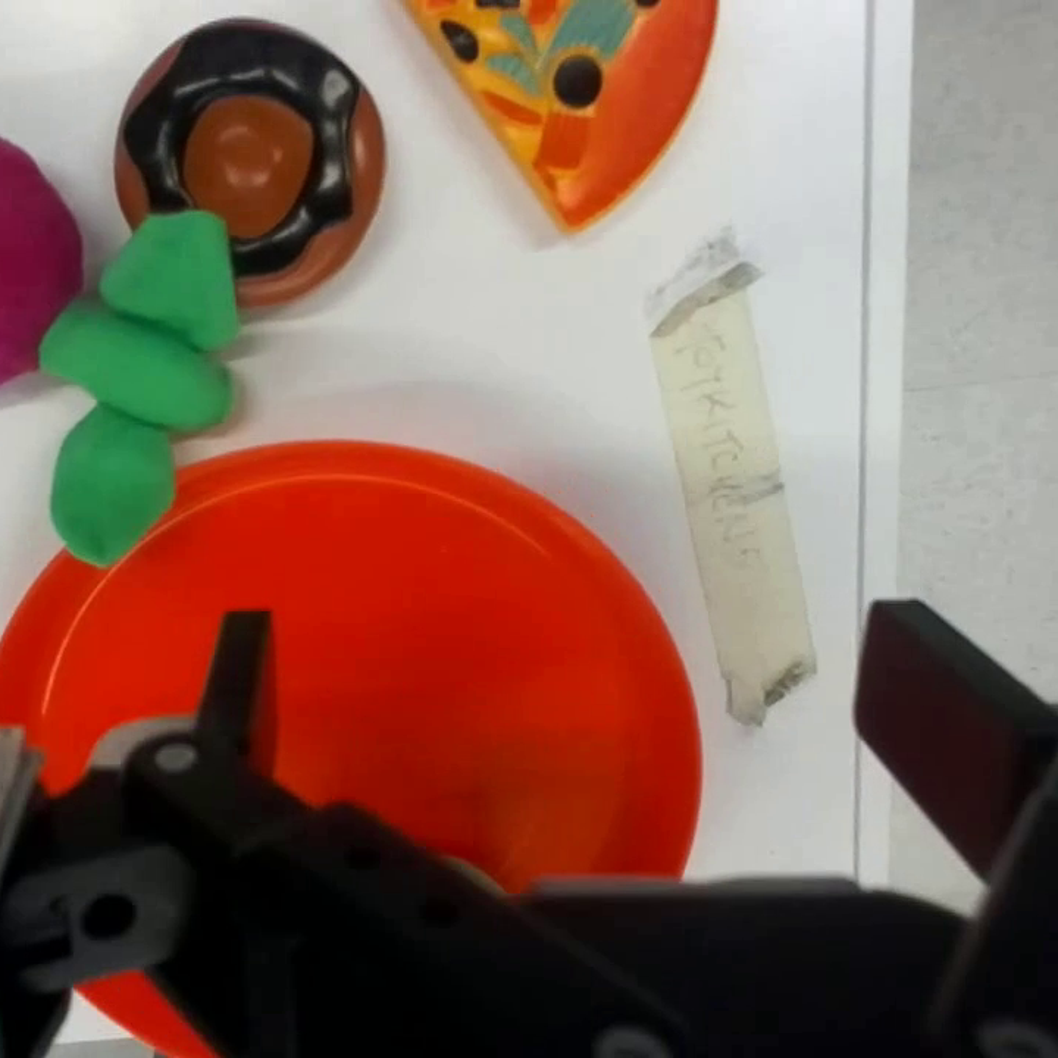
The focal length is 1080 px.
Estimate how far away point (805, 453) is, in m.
0.271
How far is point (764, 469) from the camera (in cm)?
27.2
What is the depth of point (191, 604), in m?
0.281
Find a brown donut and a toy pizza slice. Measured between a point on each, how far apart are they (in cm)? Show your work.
Brown donut: pixel (252, 134), depth ≈ 22.9 cm
Toy pizza slice: pixel (578, 71), depth ≈ 23.4 cm
Offset in the image plane ≈ 7.2 cm
Depth offset = 23.4 − 22.9 = 0.5 cm
Distance = √(offset in the image plane² + depth offset²) = √(7.2² + 0.5²) = 7.2 cm
